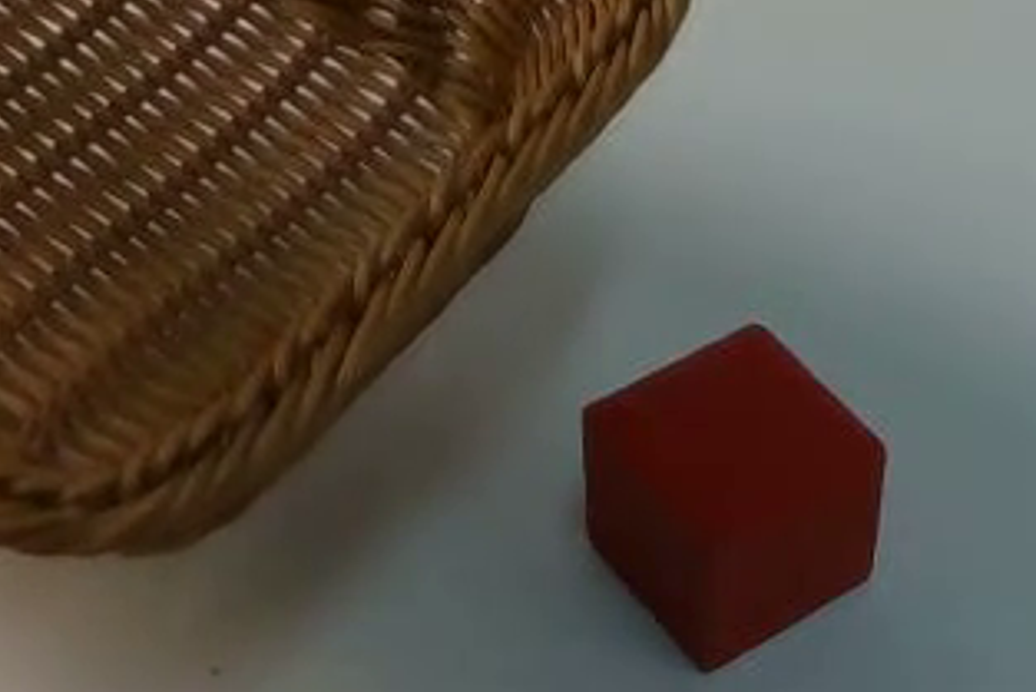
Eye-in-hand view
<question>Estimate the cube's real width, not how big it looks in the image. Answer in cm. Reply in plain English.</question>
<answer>About 7.1 cm across.</answer>
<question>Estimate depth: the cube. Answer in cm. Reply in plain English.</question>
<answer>It's roughly 43.9 cm from the lens.</answer>
